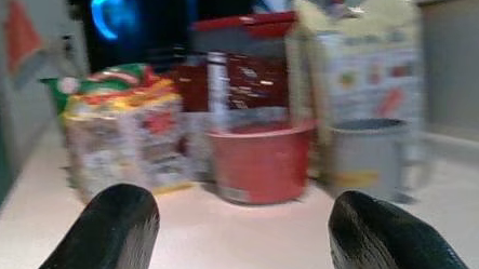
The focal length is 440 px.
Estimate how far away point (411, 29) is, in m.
0.526
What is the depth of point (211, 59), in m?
0.564
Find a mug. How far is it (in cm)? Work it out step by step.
Location: (354, 170)
Edges: (332, 157), (405, 160)
Size in pixels = √((405 - 332)² + (160 - 157)²) = 73 px
Physical size ≈ 7.2 cm
Depth = focal length × physical size / size in pixels = 440 × 7.2 / 73 = 43.4 cm
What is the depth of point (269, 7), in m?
0.750
